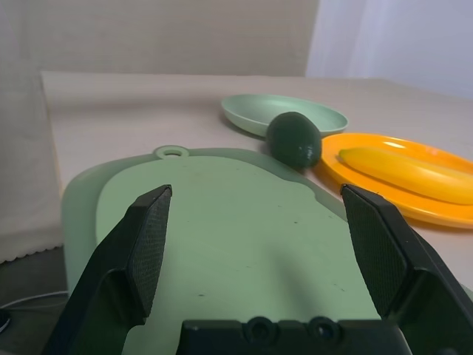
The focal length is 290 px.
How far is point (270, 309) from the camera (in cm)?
15.0
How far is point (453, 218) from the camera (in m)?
0.228
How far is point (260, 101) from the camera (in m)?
0.491
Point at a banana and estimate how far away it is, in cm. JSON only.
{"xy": [431, 180], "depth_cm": 26.8}
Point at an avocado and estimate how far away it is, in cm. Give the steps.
Pixel: (293, 137)
Edges: (268, 126), (320, 152)
Span in the image = √((320 − 268)² + (152 − 126)²) = 58 px
Physical span ≈ 6.4 cm
Distance from the camera = focal length × physical span ÷ span in the image = 290 × 6.4 ÷ 58 = 32.0 cm
